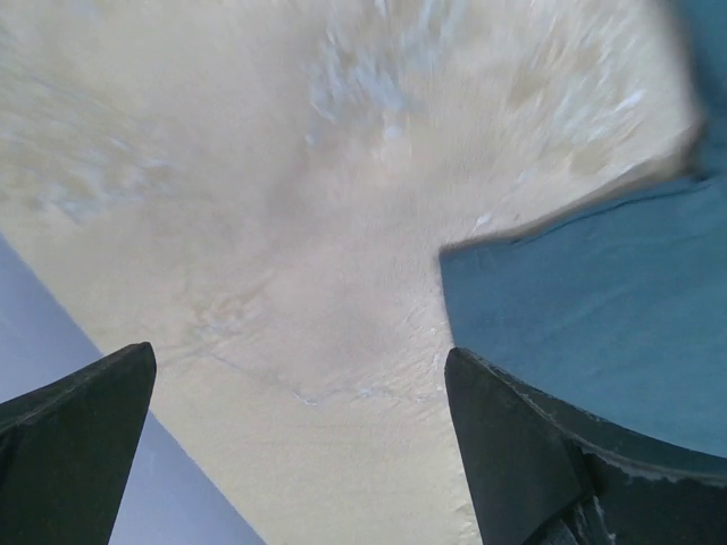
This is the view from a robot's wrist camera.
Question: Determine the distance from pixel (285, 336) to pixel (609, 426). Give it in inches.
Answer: That's roughly 7.3 inches.

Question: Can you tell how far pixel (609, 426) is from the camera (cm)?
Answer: Approximately 9.1 centimetres.

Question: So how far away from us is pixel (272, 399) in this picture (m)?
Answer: Close to 0.279 metres.

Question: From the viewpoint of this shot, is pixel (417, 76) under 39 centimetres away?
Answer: yes

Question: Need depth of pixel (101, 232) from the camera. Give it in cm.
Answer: Depth: 24.4 centimetres.

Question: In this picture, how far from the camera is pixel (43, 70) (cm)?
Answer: Looks like 20.8 centimetres.

